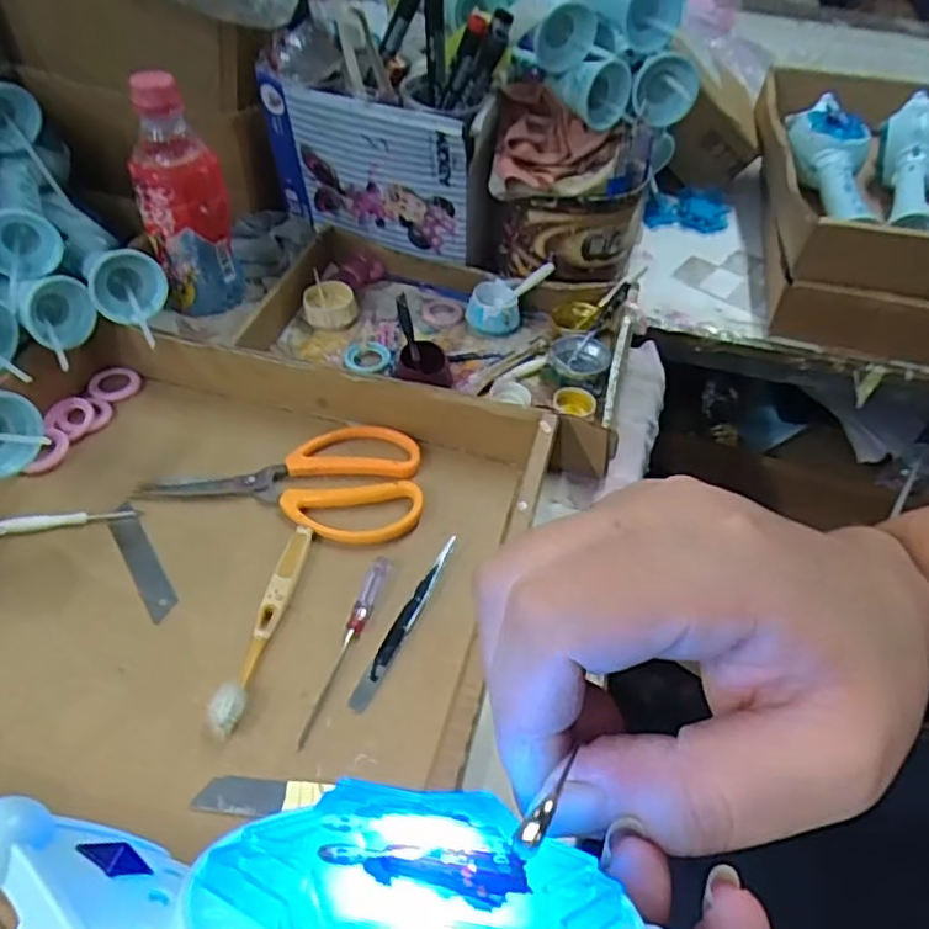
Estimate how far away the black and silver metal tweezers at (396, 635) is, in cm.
43.4
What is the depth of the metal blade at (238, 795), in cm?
36.7
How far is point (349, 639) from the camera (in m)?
0.41
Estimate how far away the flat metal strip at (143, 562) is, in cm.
46.0
